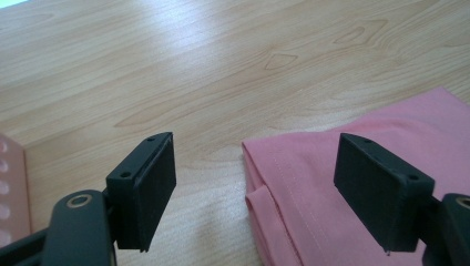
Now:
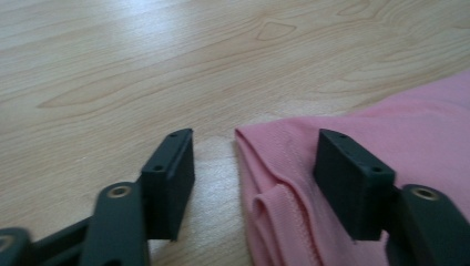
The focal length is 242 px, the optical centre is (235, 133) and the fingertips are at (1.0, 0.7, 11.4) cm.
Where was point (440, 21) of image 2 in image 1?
[430, 41]
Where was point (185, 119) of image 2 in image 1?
[210, 132]
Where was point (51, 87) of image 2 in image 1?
[121, 112]
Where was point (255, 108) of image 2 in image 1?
[261, 123]
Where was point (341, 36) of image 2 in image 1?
[336, 61]
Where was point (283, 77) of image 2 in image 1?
[283, 98]
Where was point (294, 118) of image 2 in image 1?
[288, 130]
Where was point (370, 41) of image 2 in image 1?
[361, 64]
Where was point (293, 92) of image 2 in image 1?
[291, 110]
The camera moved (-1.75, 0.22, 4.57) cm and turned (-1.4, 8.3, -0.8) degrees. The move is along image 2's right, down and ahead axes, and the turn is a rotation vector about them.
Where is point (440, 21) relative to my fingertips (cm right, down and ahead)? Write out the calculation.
Same point in image 1: (430, 41)
Lens distortion: small
Without the rotation = (430, 41) rotated by (1.4, -8.3, 0.8) degrees = (380, 46)
Disparity in x = 380 − 440 = -60 px
Pixels from centre = 380 − 235 = 145 px
Depth = (focal length × move right − pixels from centre × move ahead) ÷ disparity = (242 × (-1.75) − 145 × 4.57) ÷ (-60) = (-423.5 − 662.65) ÷ (-60) = -1086.15 ÷ (-60) = 18.1 cm
Right of the camera ≈ 15.5 cm
Down from the camera ≈ -8.5 cm
From the fingertips = (right, down, depth) − fingertips = (15.5, -8.5, 18.1) − (1.0, 0.7, 11.4) = (14.5, -9.2, 6.7) cm
Between the fingers? no
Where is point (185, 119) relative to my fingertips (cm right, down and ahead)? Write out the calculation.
Same point in image 1: (210, 132)
Lens distortion: small, but the parallax is too slight for a reliable depth
Estimated depth ≈ 12.2 cm
Right of the camera = (x − centre x) × depth ÷ focal length = (185 − 235) × 12.2 ÷ 242 = -2.5 cm
Down from the camera = (y − centre y) × depth ÷ focal length = (119 − 133) × 12.2 ÷ 242 = -0.7 cm
From the fingertips = (right, down, depth) − fingertips = (-2.5, -0.7, 12.2) − (1.0, 0.7, 11.4) = (-3.5, -1.4, 0.8) cm
Between the fingers? maybe
